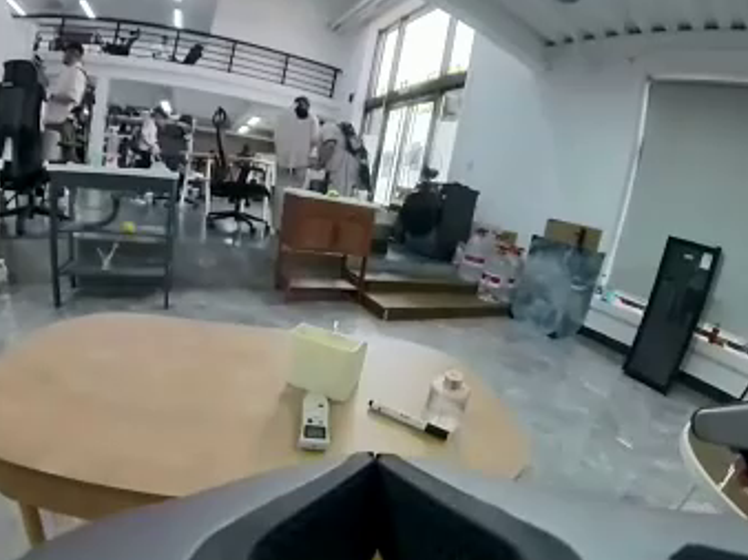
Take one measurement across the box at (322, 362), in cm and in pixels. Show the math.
Real size: about 11.7 cm
Edge pixels: (293, 353), (358, 374)
Apparent size = sqrt((358 - 293)^2 + (374 - 353)^2) = 68 px
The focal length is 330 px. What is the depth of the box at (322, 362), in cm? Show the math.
Depth = focal length * real size / apparent size = 330 * 11.7 / 68 = 56.8 cm
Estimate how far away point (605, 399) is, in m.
1.71
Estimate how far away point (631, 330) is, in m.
2.50
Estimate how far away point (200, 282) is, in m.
2.23
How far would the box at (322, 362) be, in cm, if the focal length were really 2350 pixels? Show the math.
Depth = focal length * real size / apparent size = 2350 * 11.7 / 68 = 404.3 cm
